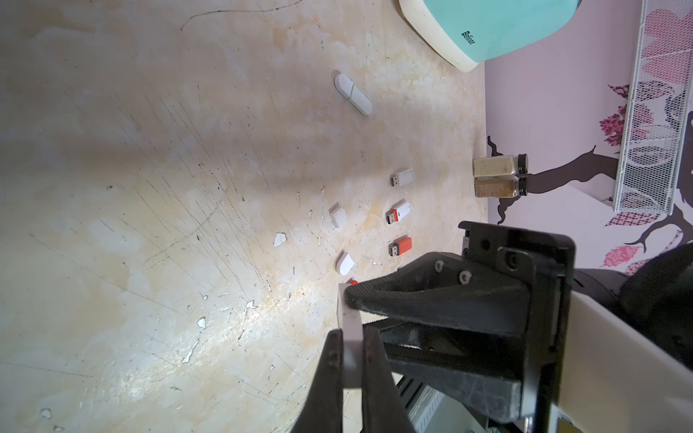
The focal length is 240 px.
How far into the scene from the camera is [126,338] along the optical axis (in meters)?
0.146

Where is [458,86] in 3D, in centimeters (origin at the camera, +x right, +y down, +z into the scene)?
(23.7, -24.5, 52.3)

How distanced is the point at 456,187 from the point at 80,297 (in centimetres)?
56.0

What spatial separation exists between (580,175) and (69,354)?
89.7cm

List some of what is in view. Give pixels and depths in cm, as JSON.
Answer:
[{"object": "white usb drive", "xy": [349, 323], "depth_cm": 9.6}]

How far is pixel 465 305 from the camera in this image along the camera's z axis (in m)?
0.105

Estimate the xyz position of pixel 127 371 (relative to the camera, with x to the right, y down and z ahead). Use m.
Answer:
(-0.134, 0.093, 0.147)

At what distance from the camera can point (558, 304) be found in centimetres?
11.1

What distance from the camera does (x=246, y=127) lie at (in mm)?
195

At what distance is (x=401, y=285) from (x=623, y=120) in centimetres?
75.6

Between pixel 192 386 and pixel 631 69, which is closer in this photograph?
pixel 192 386

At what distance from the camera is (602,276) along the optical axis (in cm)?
15.9

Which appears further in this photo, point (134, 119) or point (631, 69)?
point (631, 69)

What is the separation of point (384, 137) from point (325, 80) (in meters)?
0.112

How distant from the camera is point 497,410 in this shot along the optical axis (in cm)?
10.7

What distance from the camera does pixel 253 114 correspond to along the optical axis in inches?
7.82

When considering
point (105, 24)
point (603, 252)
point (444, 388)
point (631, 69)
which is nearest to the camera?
point (444, 388)

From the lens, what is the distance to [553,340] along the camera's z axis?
0.112 m
